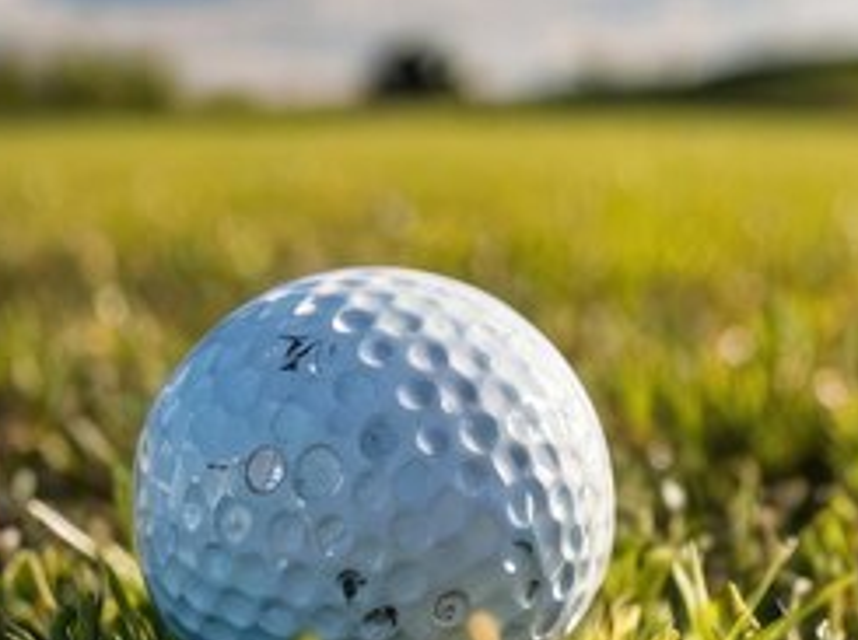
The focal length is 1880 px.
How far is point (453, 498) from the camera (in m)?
0.17
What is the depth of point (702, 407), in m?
0.19
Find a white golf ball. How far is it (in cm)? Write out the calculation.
Location: (372, 494)
Opposite edges: (138, 526), (607, 463)
Size in the image = sqrt((607 - 138)^2 + (526 - 463)^2) = 473 px
Physical size ≈ 4.3 cm
Depth = focal length * physical size / size in the image = 1880 * 4.3 / 473 = 17.1 cm
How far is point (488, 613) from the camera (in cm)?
16.9
